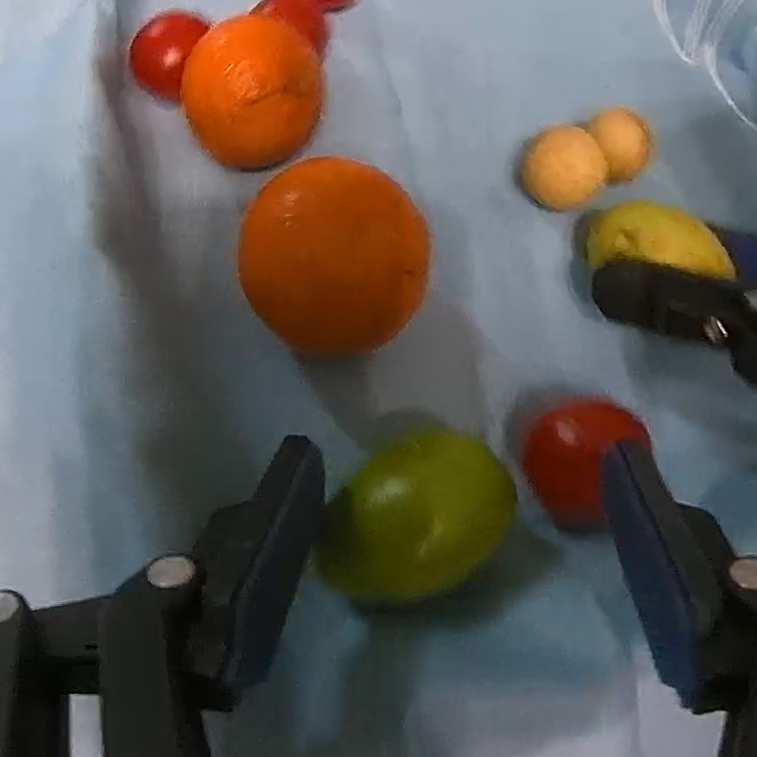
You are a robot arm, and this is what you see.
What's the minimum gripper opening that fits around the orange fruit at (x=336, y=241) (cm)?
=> Approx. 4.3 cm
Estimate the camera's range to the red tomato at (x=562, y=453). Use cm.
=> Approx. 13.7 cm
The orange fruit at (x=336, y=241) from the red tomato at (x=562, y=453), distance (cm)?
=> Approx. 6.8 cm
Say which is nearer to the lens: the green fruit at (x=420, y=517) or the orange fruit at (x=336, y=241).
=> The green fruit
